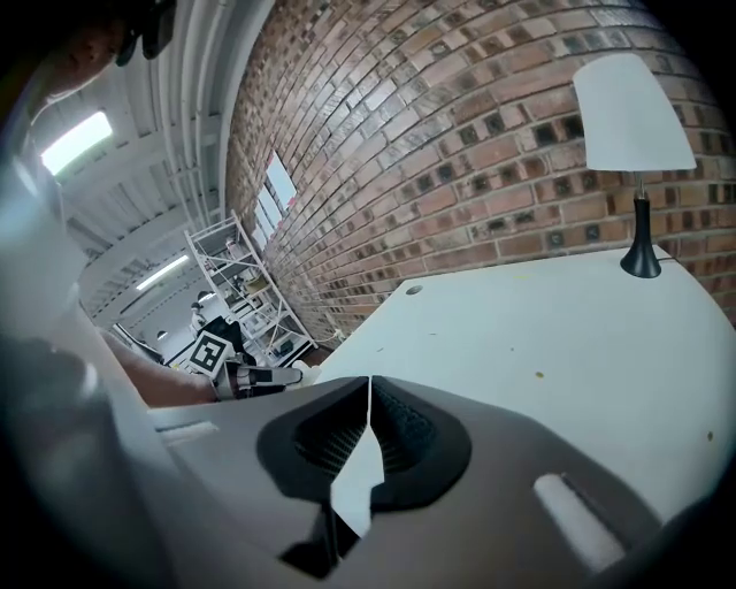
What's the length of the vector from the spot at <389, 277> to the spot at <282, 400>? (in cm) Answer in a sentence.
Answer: Taking depth into account, the spot at <389, 277> and the spot at <282, 400> are 69.9 centimeters apart.
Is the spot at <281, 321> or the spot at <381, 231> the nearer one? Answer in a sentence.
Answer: Of the spot at <281, 321> and the spot at <381, 231>, the one in front from the camera's view is the spot at <381, 231>.
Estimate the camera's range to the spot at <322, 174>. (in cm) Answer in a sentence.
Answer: Relative to the camera, the spot at <322, 174> sits at a depth of 64.3 centimeters.
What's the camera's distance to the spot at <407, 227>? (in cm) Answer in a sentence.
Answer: The spot at <407, 227> lies at roughly 55.5 centimeters from the camera.
